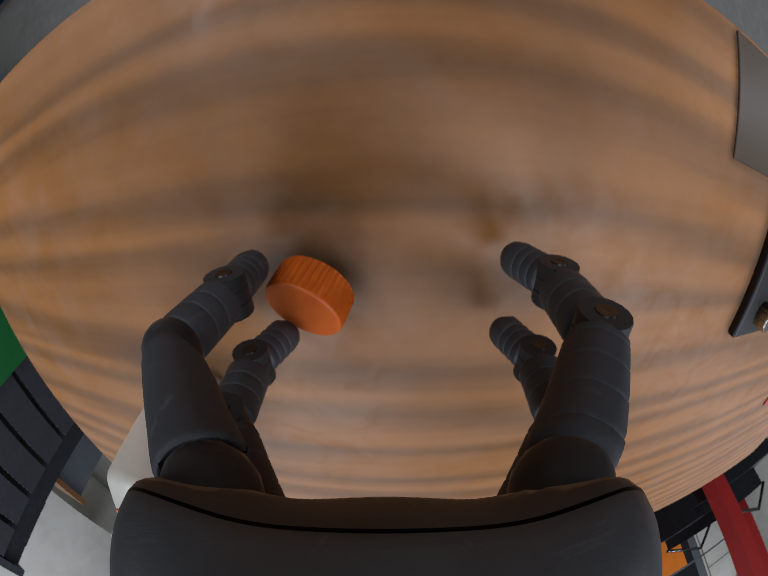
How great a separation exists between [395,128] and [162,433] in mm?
125

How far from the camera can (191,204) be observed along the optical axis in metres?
0.133

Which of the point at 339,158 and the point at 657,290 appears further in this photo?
the point at 657,290

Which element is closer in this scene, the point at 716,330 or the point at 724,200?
the point at 724,200

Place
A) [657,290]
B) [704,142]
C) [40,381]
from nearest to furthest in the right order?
[704,142] < [657,290] < [40,381]

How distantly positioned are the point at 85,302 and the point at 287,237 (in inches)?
7.31

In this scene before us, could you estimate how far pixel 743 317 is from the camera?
5.95 inches

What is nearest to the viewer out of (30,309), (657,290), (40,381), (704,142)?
(704,142)

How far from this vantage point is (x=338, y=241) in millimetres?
143

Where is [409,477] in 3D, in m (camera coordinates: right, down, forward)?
(0.023, 0.173, 0.256)

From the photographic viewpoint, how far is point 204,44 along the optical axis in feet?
0.310

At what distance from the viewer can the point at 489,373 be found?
185 millimetres

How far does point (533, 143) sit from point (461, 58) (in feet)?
0.154

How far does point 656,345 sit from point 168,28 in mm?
356

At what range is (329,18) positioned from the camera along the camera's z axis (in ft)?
0.306

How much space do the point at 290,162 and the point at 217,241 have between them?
0.056 meters

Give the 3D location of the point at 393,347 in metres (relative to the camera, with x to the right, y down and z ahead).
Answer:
(0.005, 0.033, 0.174)

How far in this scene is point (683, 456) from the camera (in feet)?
1.016

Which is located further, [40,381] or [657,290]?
[40,381]

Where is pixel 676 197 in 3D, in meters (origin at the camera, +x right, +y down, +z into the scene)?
(0.166, -0.051, 0.122)

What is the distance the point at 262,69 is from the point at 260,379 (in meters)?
0.126

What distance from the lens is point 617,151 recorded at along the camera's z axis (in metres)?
0.114

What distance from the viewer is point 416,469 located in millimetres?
248
